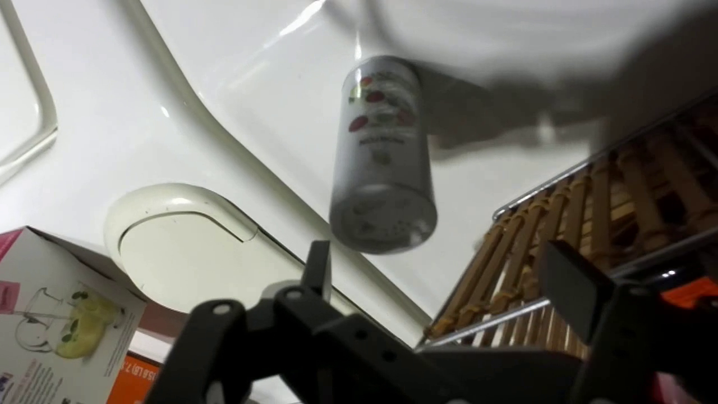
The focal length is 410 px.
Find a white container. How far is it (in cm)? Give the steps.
Pixel: (384, 157)
Endpoints: (335, 155), (428, 155)
Span in the image = 428 - 335 = 93 px
Actual span ≈ 3.8 cm
Depth = focal length × actual span / span in the image = 410 × 3.8 / 93 = 16.8 cm
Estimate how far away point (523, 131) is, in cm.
23.9
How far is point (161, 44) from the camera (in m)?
0.22
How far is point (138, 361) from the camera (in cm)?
47.4
